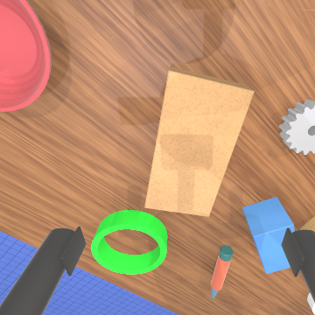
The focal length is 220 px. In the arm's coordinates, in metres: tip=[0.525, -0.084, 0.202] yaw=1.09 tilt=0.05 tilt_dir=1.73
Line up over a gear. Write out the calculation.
Gear: pixel (306, 119)
Going straight down, the gripper lands at: (181, 138)
Gap right in the picture ≈ 0.119 m
Gap up in the picture ≈ 0.015 m
Picture right, in the arm's axes = (cos(yaw), sin(yaw)) = (cos(1.09), sin(1.09)) = (0.462, 0.887)
Picture up, in the arm's axes = (-sin(yaw), cos(yaw)) = (-0.887, 0.462)
Move = gap right × picture right + gap up × picture up = 0.119 × (0.462, 0.887) + 0.015 × (-0.887, 0.462) = (0.042, 0.112) m
New position = tip + move = (0.525, -0.084) + (0.042, 0.112) = (0.567, 0.028) m
Length of the move = √(0.042² + 0.112²) = 0.120 m
Lined up before moving (within 0.02 m)? 0.120 ≥ 0.02, so no
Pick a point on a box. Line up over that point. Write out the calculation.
Box: pixel (195, 141)
Going straight down, the gripper lands at: (181, 138)
Gap right in the picture ≈ 0.013 m
Gap up in the picture ≈ -0.002 m
Picture right, in the arm's axes = (cos(yaw), sin(yaw)) = (cos(1.09), sin(1.09)) = (0.462, 0.887)
Picture up, in the arm's axes = (-sin(yaw), cos(yaw)) = (-0.887, 0.462)
Move = gap right × picture right + gap up × picture up = 0.013 × (0.462, 0.887) + (-0.002) × (-0.887, 0.462) = (0.008, 0.011) m
New position = tip + move = (0.525, -0.084) + (0.008, 0.011) = (0.533, -0.073) m
Length of the move = √(0.008² + 0.011²) = 0.014 m
Lined up before moving (within 0.02 m)? 0.014 < 0.02, so yes
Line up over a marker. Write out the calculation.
Marker: pixel (221, 269)
Going straight down, the gripper lands at: (181, 138)
Gap right in the picture ≈ 0.056 m
Gap up in the picture ≈ -0.207 m
Picture right, in the arm's axes = (cos(yaw), sin(yaw)) = (cos(1.09), sin(1.09)) = (0.462, 0.887)
Picture up, in the arm's axes = (-sin(yaw), cos(yaw)) = (-0.887, 0.462)
Move = gap right × picture right + gap up × picture up = 0.056 × (0.462, 0.887) + (-0.207) × (-0.887, 0.462) = (0.209, -0.046) m
New position = tip + move = (0.525, -0.084) + (0.209, -0.046) = (0.734, -0.130) m
Length of the move = √(0.209² + (-0.046)²) = 0.214 m
Lined up before moving (within 0.02 m)? 0.214 ≥ 0.02, so no
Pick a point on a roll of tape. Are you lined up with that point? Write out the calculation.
Roll of tape: pixel (126, 260)
Going straight down, the gripper lands at: (181, 138)
Gap right in the picture ≈ -0.075 m
Gap up in the picture ≈ -0.190 m
Picture right, in the arm's axes = (cos(yaw), sin(yaw)) = (cos(1.09), sin(1.09)) = (0.462, 0.887)
Picture up, in the arm's axes = (-sin(yaw), cos(yaw)) = (-0.887, 0.462)
Move = gap right × picture right + gap up × picture up = -0.075 × (0.462, 0.887) + (-0.190) × (-0.887, 0.462) = (0.134, -0.154) m
New position = tip + move = (0.525, -0.084) + (0.134, -0.154) = (0.659, -0.238) m
Length of the move = √(0.134² + (-0.154)²) = 0.204 m
Lined up (within 0.02 m)? 0.204 ≥ 0.02, so no
